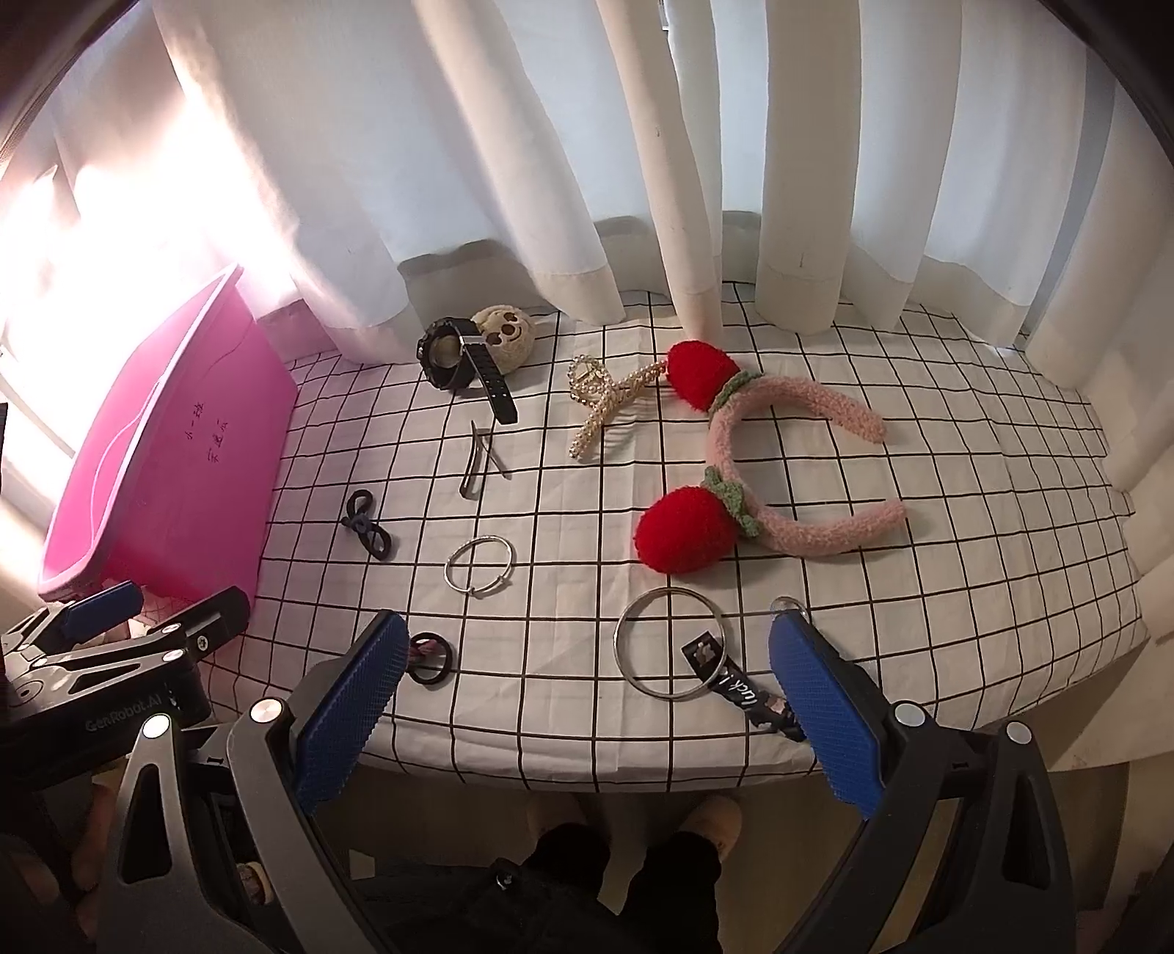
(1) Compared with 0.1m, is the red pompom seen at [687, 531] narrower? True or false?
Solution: True.
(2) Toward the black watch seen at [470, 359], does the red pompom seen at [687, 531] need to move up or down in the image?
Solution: Up.
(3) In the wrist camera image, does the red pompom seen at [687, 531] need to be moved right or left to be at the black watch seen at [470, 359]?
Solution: Left.
